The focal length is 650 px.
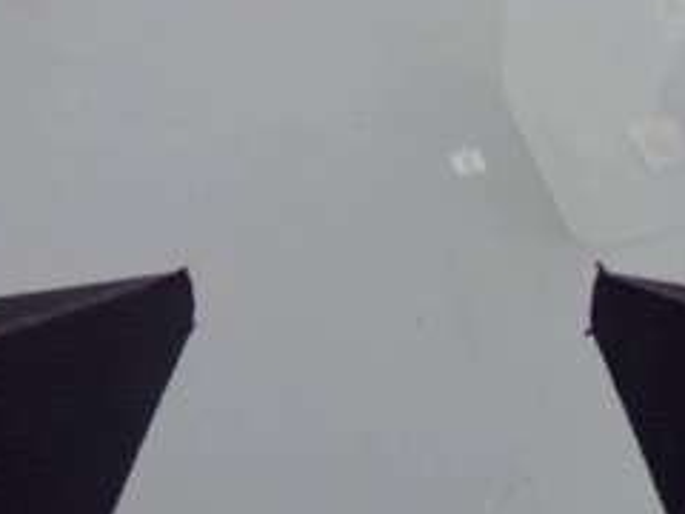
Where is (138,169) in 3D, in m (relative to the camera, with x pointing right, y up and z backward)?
(-0.121, 0.048, -0.369)

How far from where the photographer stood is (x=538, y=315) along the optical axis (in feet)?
1.015

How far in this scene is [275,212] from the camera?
35.0cm

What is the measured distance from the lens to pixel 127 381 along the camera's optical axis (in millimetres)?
89

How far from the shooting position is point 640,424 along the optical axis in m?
0.089

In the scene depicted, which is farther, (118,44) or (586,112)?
(118,44)

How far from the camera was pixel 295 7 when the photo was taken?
462 millimetres

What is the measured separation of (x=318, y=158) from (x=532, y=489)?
0.217 metres

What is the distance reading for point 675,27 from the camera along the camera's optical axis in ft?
0.666

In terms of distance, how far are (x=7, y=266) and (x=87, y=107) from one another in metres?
0.131

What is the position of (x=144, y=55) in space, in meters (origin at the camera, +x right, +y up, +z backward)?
(-0.144, 0.138, -0.432)

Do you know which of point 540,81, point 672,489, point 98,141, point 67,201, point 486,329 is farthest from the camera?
point 98,141

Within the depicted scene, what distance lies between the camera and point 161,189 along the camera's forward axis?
14.19 inches

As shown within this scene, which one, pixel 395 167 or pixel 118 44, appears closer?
pixel 395 167

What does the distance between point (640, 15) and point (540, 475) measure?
195 mm

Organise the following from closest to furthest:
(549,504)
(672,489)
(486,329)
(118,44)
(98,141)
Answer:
(672,489)
(549,504)
(486,329)
(98,141)
(118,44)

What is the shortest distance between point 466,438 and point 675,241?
16.6cm

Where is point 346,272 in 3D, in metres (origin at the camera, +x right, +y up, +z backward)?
(0.002, -0.008, -0.328)

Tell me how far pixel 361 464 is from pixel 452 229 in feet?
0.444

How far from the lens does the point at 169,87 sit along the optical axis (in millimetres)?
411

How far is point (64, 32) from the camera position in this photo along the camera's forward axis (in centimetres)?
45.4

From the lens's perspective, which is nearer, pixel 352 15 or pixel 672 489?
pixel 672 489

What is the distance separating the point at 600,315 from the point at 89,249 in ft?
0.976
